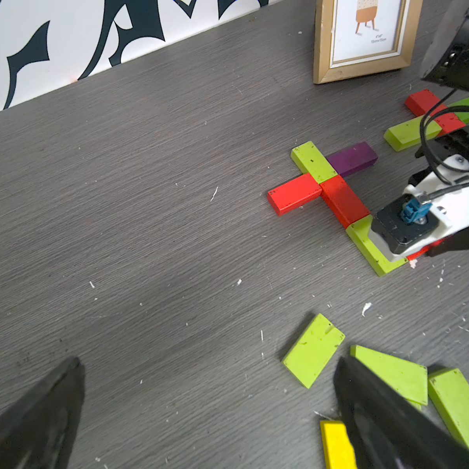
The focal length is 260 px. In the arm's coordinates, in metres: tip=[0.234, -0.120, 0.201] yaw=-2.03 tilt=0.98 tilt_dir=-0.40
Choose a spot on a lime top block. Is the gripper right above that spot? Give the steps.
Lime top block: pixel (312, 163)
Spot straight below the gripper: (225, 379)
Error right in the image ≈ 0.121 m
Error up in the image ≈ 0.226 m
Image right, in the arm's axes = (cos(yaw), sin(yaw)) = (cos(-2.03), sin(-2.03)) = (-0.443, -0.896)
Image up, in the arm's axes = (-sin(yaw), cos(yaw)) = (0.896, -0.443)
Move = error right × image right + error up × image up = 0.121 × (-0.443, -0.896) + 0.226 × (0.896, -0.443) = (0.149, -0.209) m
New position = tip + move = (0.234, -0.120) + (0.149, -0.209) = (0.383, -0.329) m
Distance to move = √(0.149² + (-0.209)²) = 0.257 m
Lined up (within 0.02 m)? 0.257 ≥ 0.02, so no
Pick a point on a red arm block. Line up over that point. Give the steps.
Red arm block: pixel (293, 198)
Spot straight below the gripper: (225, 379)
Error right in the image ≈ 0.092 m
Error up in the image ≈ 0.180 m
Image right, in the arm's axes = (cos(yaw), sin(yaw)) = (cos(-2.03), sin(-2.03)) = (-0.443, -0.896)
Image up, in the arm's axes = (-sin(yaw), cos(yaw)) = (0.896, -0.443)
Move = error right × image right + error up × image up = 0.092 × (-0.443, -0.896) + 0.180 × (0.896, -0.443) = (0.121, -0.162) m
New position = tip + move = (0.234, -0.120) + (0.121, -0.162) = (0.355, -0.282) m
Distance to move = √(0.121² + (-0.162)²) = 0.202 m
Lined up before moving (within 0.02 m)? 0.202 ≥ 0.02, so no
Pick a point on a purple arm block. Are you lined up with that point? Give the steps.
Purple arm block: pixel (353, 158)
Spot straight below the gripper: (225, 379)
Error right in the image ≈ 0.174 m
Error up in the image ≈ 0.230 m
Image right, in the arm's axes = (cos(yaw), sin(yaw)) = (cos(-2.03), sin(-2.03)) = (-0.443, -0.896)
Image up, in the arm's axes = (-sin(yaw), cos(yaw)) = (0.896, -0.443)
Move = error right × image right + error up × image up = 0.174 × (-0.443, -0.896) + 0.230 × (0.896, -0.443) = (0.129, -0.258) m
New position = tip + move = (0.234, -0.120) + (0.129, -0.258) = (0.363, -0.378) m
Distance to move = √(0.129² + (-0.258)²) = 0.288 m
Lined up (within 0.02 m)? 0.288 ≥ 0.02, so no
